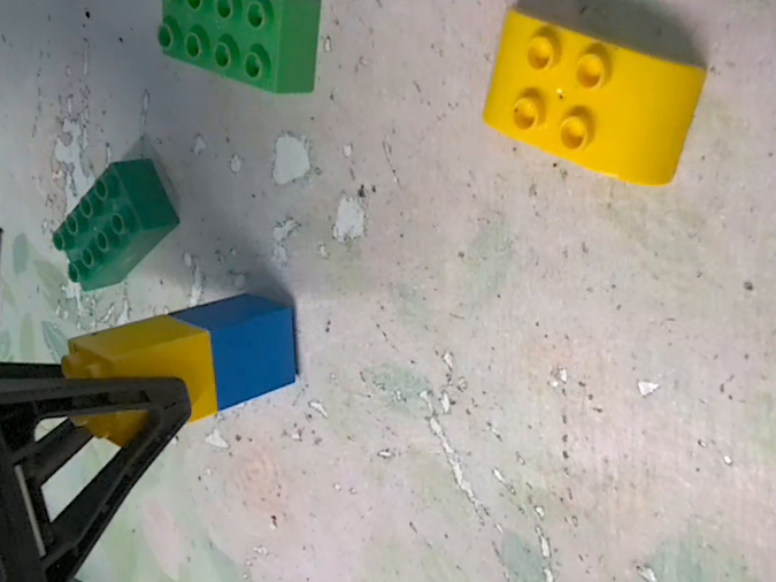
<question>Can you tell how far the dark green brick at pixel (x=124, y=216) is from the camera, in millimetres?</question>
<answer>343 millimetres.</answer>
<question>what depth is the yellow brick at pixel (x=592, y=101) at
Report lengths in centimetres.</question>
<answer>21.6 centimetres.</answer>
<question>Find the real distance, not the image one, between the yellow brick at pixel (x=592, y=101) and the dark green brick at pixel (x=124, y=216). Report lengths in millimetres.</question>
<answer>227 millimetres.</answer>
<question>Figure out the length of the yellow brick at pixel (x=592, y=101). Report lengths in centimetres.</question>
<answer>5.8 centimetres.</answer>
